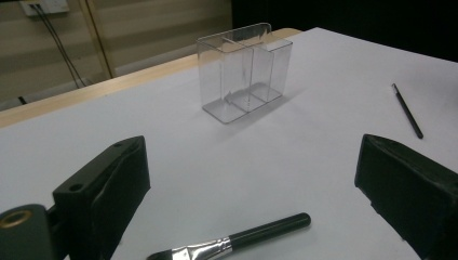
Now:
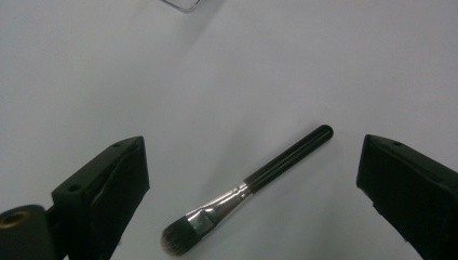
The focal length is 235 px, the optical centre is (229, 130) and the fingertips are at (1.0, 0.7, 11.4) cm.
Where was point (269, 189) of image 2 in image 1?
[249, 251]
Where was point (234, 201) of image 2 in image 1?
[215, 251]
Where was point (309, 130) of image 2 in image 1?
[292, 215]
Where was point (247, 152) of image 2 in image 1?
[238, 218]
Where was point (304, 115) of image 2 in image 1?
[289, 203]
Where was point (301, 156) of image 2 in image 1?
[281, 230]
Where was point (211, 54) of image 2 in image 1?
[232, 150]
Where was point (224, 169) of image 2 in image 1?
[215, 223]
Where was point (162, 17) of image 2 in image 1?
[207, 124]
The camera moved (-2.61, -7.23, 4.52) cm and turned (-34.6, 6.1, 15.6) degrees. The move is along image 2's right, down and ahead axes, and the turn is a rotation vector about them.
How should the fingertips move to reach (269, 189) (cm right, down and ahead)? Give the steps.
In image 1: (249, 251)
Lens distortion: small
Corrected for the turn = (249, 251) rotated by (34.6, -6.1, -15.6) degrees = (233, 96)
Disparity in y = 96 - 189 = -93 px
Pixels from centre = 96 - 130 = -34 px
Depth = (focal length * move down - pixels from centre * move ahead) / disparity = (235 * (-7.23) - (-34) * 4.52) / (-93) = (-1699.05 - (-153.68)) / (-93) = -1545.37 / (-93) = 16.6 cm
Right of the camera = (x - centre x) * depth / focal length = (269 - 229) * 16.6 / 235 = 2.8 cm
Down from the camera = (y - centre y) * depth / focal length = (189 - 130) * 16.6 / 235 = 4.2 cm
From the fingertips = (right, down, depth) - fingertips = (2.8, 4.2, 16.6) - (1.0, 0.7, 11.4) = (1.8, 3.5, 5.2) cm
Between the fingers? no
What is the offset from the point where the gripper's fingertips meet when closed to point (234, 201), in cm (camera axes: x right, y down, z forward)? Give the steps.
In image 1: (215, 251)
Lens distortion: small
Corrected for the turn = (215, 251) rotated by (34.6, -6.1, -15.6) degrees = (203, 104)
Disparity in y = 104 - 201 = -97 px
Pixels from centre = 104 - 130 = -26 px
Depth = (focal length * move down - pixels from centre * move ahead) / disparity = (235 * (-7.23) - (-26) * 4.52) / (-97) = (-1699.05 - (-117.52)) / (-97) = -1581.53 / (-97) = 16.3 cm
Right of the camera = (x - centre x) * depth / focal length = (234 - 229) * 16.3 / 235 = 0.3 cm
Down from the camera = (y - centre y) * depth / focal length = (201 - 130) * 16.3 / 235 = 4.9 cm
From the fingertips = (right, down, depth) - fingertips = (0.3, 4.9, 16.3) - (1.0, 0.7, 11.4) = (-0.7, 4.2, 4.9) cm
Between the fingers? no
